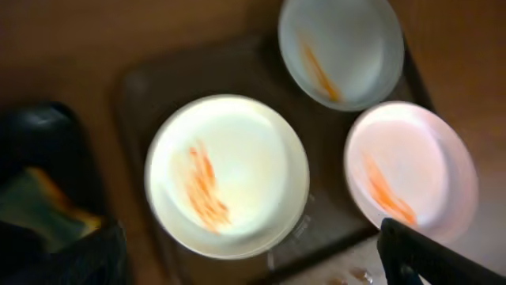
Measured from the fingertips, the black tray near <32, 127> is 30.4 centimetres away.
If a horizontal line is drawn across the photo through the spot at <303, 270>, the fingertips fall above it.
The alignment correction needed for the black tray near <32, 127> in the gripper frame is 24.0 centimetres left and 3.4 centimetres down.
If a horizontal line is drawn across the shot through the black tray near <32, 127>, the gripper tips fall below it.
